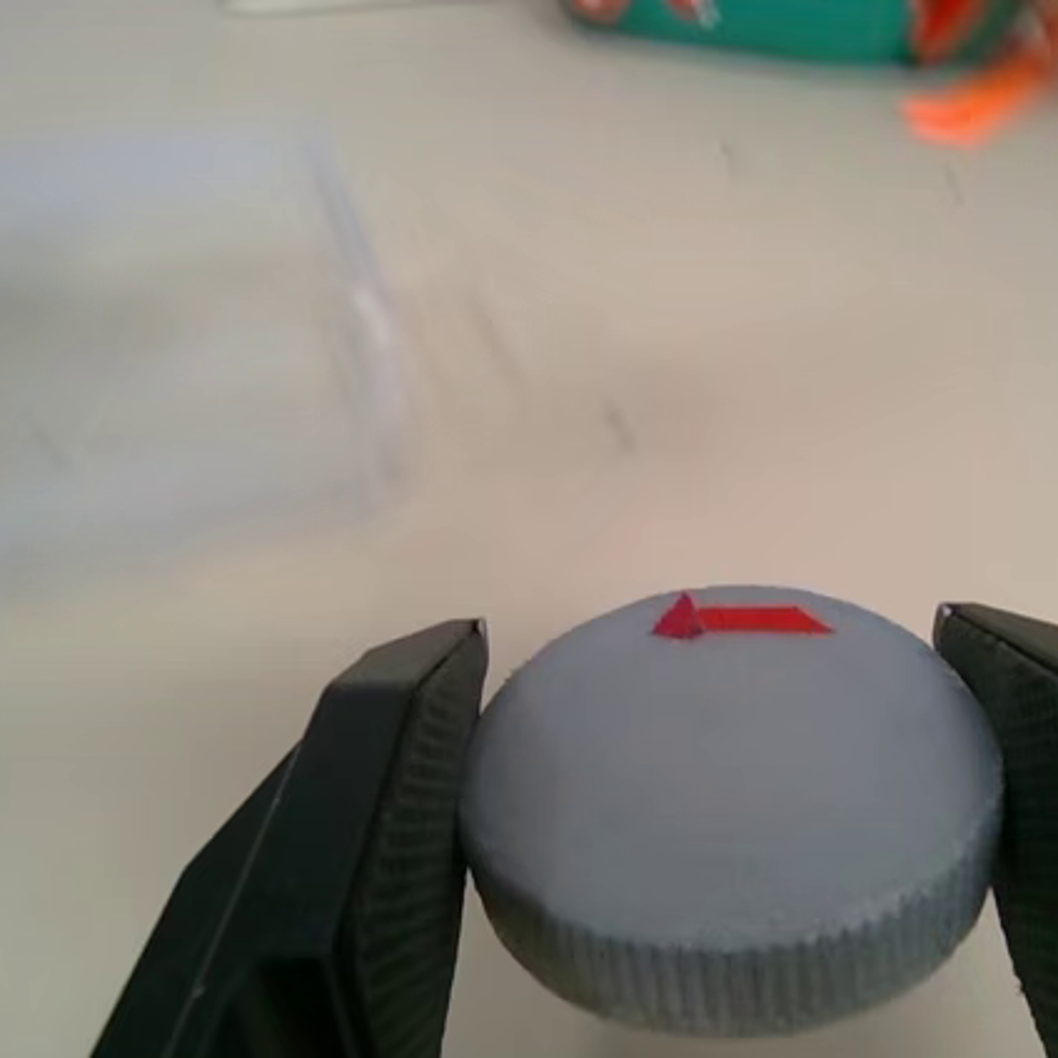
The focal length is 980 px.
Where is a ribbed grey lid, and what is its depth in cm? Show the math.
Pixel: (732, 829)
Edges: (462, 810), (999, 810)
Span in the image = 999 - 462 = 537 px
Actual span ≈ 4.4 cm
Depth = focal length · actual span / span in the image = 980 · 4.4 / 537 = 8.0 cm
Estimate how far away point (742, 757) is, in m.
0.08
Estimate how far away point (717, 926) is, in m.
0.07
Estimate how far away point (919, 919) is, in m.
0.07
